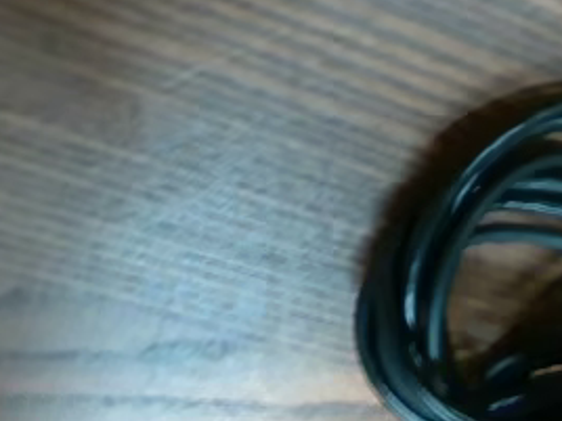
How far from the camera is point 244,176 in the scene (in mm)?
138

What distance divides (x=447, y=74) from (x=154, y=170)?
0.060m

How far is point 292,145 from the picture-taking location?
0.135 meters

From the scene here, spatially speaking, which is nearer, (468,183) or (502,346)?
(468,183)

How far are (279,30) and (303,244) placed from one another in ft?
0.151

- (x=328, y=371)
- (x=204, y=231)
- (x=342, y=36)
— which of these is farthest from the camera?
(x=328, y=371)

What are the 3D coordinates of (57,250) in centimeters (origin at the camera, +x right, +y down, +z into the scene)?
(-4.7, 0.8, 14.7)

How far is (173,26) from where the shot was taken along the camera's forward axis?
0.123 m

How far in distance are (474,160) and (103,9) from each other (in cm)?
7.2

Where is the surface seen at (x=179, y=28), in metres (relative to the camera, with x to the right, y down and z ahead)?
(-0.018, -0.032, 0.123)

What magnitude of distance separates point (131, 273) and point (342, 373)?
0.057m

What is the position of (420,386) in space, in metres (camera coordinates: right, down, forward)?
(0.029, 0.036, 0.138)

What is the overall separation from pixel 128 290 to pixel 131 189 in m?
0.025

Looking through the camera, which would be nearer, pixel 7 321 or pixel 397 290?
pixel 397 290

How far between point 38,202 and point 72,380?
49 mm

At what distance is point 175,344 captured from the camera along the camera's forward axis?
0.160 m

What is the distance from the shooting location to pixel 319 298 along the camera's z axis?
6.06 inches

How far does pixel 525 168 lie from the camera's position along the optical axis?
0.415 ft

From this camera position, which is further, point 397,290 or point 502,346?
point 502,346

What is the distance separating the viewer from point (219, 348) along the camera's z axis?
0.528 feet

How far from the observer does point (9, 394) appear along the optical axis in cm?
16.9

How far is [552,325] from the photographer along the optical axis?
0.517 feet

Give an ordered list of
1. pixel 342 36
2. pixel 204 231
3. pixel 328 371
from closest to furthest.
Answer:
pixel 342 36
pixel 204 231
pixel 328 371
